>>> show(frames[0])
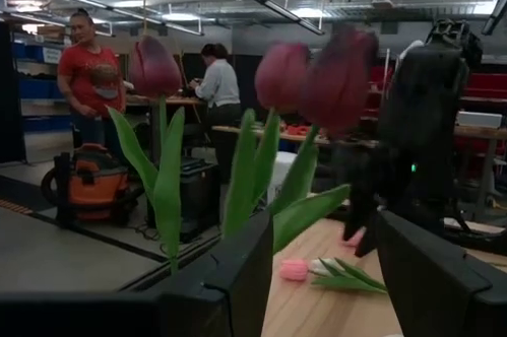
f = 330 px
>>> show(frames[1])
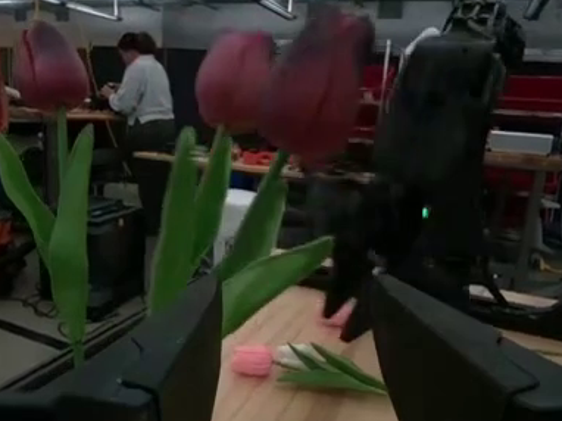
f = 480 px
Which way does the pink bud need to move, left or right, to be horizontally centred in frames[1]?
right
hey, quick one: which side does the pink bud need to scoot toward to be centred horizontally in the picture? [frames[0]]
right
